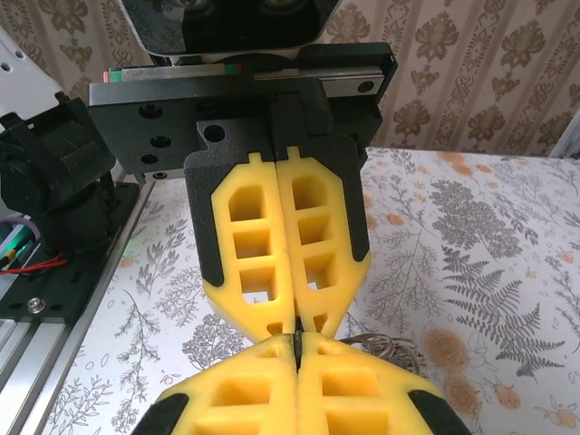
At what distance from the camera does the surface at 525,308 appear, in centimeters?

36.0

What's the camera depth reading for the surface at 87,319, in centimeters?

31.8

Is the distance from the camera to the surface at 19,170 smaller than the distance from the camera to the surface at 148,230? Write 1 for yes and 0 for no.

1

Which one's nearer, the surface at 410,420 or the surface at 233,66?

surface at 410,420

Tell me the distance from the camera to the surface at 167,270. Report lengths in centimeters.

36.5

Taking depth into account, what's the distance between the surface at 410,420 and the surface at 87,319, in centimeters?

33.9

